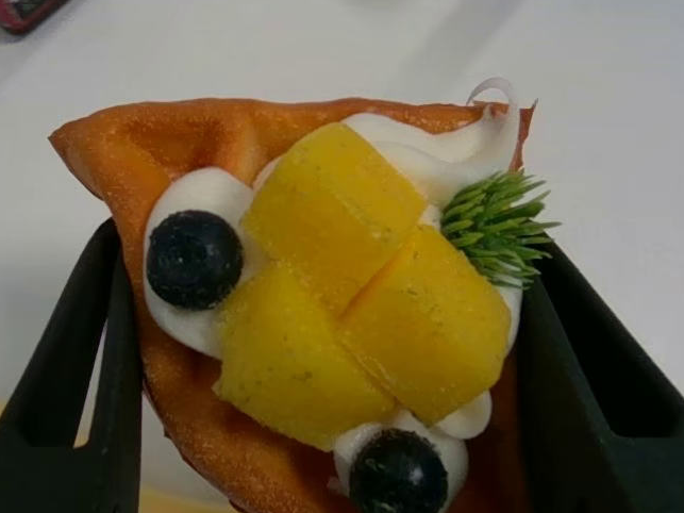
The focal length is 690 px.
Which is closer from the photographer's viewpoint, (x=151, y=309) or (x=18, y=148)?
(x=151, y=309)

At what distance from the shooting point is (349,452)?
0.094 metres

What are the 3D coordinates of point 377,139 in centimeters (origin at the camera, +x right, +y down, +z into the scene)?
(0.5, -1.7, 10.4)

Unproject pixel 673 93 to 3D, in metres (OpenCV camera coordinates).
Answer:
(0.117, -0.058, 0.256)

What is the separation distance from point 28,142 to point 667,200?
0.222 meters

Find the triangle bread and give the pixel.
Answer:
(324, 314)

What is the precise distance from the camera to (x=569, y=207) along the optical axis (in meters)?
0.241

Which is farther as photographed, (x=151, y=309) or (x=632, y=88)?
(x=632, y=88)

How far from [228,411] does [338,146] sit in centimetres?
4.3

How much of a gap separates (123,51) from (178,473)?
0.493 feet

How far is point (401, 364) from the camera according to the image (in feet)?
0.298

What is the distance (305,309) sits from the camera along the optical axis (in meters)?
0.091

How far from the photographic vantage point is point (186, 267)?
0.300ft

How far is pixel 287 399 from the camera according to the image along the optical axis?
91mm

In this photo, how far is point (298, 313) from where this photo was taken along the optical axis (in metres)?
0.090

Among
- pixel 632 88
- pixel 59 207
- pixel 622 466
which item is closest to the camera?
pixel 622 466

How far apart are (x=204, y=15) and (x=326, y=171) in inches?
7.33

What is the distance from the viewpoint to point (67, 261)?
0.221 meters
